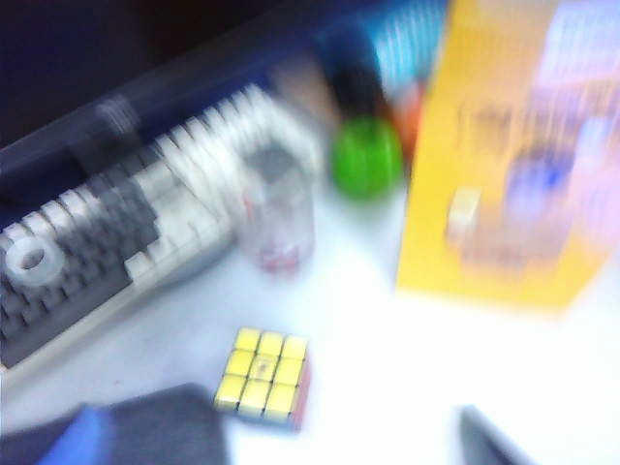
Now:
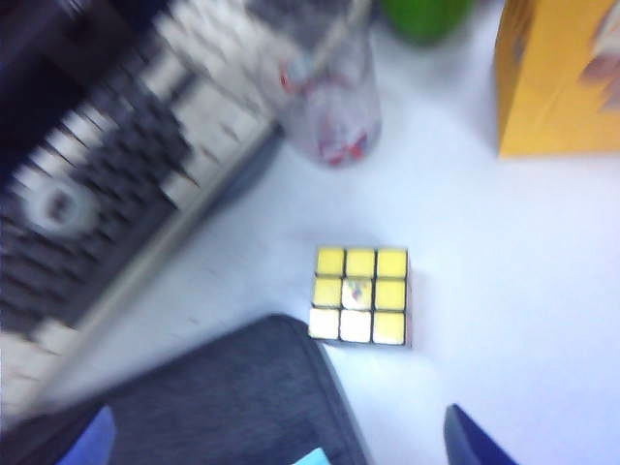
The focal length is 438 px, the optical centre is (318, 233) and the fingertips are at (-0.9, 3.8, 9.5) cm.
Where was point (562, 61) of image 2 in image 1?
[429, 223]
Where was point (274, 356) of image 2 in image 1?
[181, 421]
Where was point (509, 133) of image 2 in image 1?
[400, 272]
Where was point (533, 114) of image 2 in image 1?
[415, 259]
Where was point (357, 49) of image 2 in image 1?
[303, 190]
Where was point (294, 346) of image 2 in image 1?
[199, 415]
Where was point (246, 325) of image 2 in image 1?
[161, 394]
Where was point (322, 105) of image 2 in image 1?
[269, 222]
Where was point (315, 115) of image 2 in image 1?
[262, 228]
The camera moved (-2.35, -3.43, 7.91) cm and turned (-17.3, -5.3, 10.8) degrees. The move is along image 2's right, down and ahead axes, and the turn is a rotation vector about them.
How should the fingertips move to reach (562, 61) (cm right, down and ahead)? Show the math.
In image 1: (429, 223)
Lens distortion: small
Without the rotation = (429, 223) rotated by (17.3, 5.3, -10.8) degrees = (464, 56)
Parallax in x = 464 - 562 = -98 px
Pixels from centre = 464 - 318 = 146 px
Depth = (focal length · move right - pixels from centre · move ahead) / parallax = (438 · (-2.35) - 146 · 7.91) / (-98) = (-1029.3 - 1154.86) / (-98) = -2184.16 / (-98) = 22.3 cm
Right of the camera = (x - centre x) · depth / focal length = (562 - 318) · 22.3 / 438 = 12.4 cm
Down from the camera = (y - centre y) · depth / focal length = (61 - 233) · 22.3 / 438 = -8.8 cm
Offset = (right, down, depth) - fingertips = (12.4, -8.8, 22.3) - (-0.9, 3.8, 9.5) = (13.3, -12.6, 12.8) cm
Would closing now pinch that exact spot? no
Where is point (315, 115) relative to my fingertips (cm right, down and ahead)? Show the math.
In image 1: (262, 228)
Lens distortion: small
Without the rotation = (262, 228) rotated by (17.3, 5.3, -10.8) degrees = (288, 100)
Parallax in x = 288 - 315 = -27 px
Pixels from centre = 288 - 318 = -30 px
Depth = (focal length · move right - pixels from centre · move ahead) / parallax = (438 · (-2.35) - (-30) · 7.91) / (-27) = (-1029.3 - (-237.3)) / (-27) = -792 / (-27) = 29.3 cm
Right of the camera = (x - centre x) · depth / focal length = (315 - 318) · 29.3 / 438 = -0.2 cm
Down from the camera = (y - centre y) · depth / focal length = (115 - 233) · 29.3 / 438 = -7.9 cm
Offset = (right, down, depth) - fingertips = (-0.2, -7.9, 29.3) - (-0.9, 3.8, 9.5) = (0.7, -11.7, 19.8) cm
Would closing now pinch that exact spot? no
